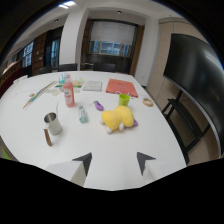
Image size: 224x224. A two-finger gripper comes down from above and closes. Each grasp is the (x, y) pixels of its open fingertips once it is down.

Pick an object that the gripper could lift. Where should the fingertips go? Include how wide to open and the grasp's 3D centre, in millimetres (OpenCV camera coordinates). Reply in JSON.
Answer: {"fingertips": [[40, 136], [53, 132]], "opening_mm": 71, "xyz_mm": [-278, 94, 288]}

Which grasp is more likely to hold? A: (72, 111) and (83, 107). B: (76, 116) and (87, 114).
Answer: B

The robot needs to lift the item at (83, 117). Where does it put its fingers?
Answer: [[76, 115], [86, 113]]

